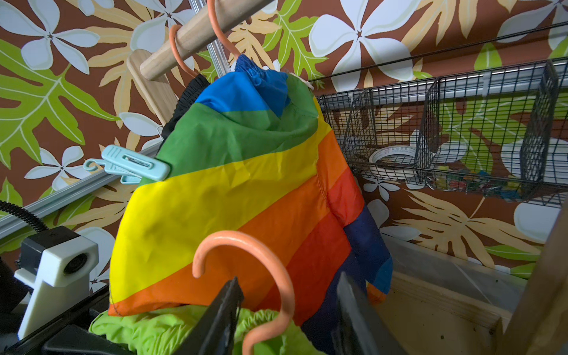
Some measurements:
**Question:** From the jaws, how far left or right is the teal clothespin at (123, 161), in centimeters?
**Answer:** Maybe 12.4 centimeters left.

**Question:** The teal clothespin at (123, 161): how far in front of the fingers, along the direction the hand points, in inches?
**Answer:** Around 2.9 inches to go.

